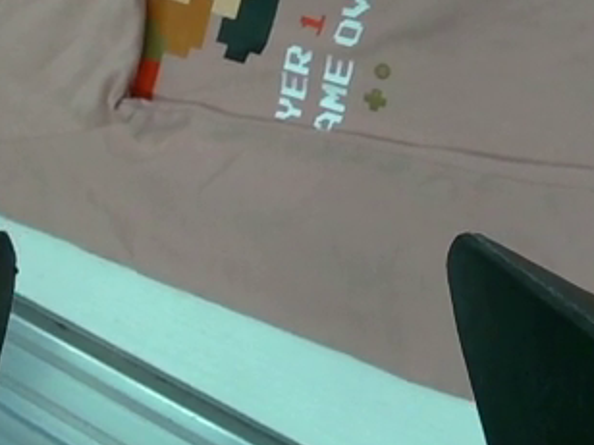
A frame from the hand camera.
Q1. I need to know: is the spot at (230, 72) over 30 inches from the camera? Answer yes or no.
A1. no

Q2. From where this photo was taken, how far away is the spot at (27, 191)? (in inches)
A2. Roughly 17.1 inches.

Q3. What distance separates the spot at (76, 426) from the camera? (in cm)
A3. I'd estimate 45.3 centimetres.

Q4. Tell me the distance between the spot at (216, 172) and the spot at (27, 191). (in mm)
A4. I get 124 millimetres.

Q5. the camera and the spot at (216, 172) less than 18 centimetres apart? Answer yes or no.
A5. no

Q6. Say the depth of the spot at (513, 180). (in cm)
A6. Its depth is about 34.3 centimetres.

